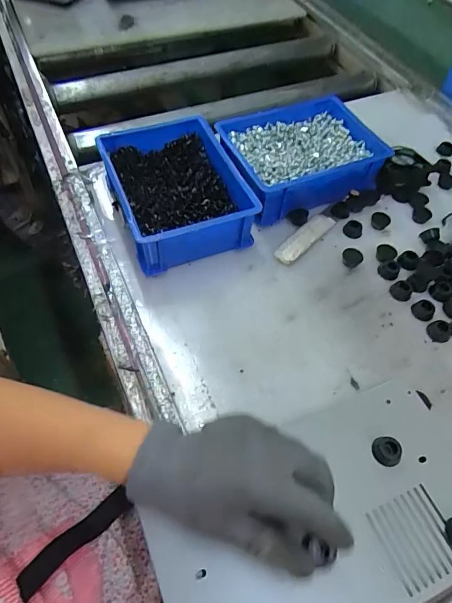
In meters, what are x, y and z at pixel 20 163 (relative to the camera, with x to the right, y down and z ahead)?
(-0.589, -0.395, 1.159)

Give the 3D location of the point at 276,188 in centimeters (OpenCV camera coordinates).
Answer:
(6.1, -13.6, 48.5)

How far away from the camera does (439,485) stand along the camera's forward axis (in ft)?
1.143

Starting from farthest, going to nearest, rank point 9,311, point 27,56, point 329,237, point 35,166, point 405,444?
point 9,311
point 35,166
point 27,56
point 329,237
point 405,444

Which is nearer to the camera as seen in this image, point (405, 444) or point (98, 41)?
point (405, 444)

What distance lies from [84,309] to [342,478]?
121.3 cm

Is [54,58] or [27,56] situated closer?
[27,56]

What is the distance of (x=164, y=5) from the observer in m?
0.948

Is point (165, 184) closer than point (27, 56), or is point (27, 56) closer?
point (165, 184)

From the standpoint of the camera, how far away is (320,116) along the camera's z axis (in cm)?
60.4

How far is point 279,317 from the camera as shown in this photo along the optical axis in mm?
454

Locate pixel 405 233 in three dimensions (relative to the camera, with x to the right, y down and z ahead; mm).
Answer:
(235, -88, 531)

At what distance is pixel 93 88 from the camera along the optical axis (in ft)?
2.409

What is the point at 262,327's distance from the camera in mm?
445

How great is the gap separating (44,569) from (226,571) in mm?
168

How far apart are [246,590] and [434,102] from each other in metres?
0.801

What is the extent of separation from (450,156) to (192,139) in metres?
0.402

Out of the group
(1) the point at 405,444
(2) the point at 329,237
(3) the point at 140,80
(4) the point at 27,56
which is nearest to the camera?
(1) the point at 405,444

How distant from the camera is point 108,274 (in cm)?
47.6

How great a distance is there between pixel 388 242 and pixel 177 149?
309 mm

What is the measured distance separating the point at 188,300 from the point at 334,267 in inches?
7.27

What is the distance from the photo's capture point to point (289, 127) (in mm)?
586

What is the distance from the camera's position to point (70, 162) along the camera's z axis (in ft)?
1.901
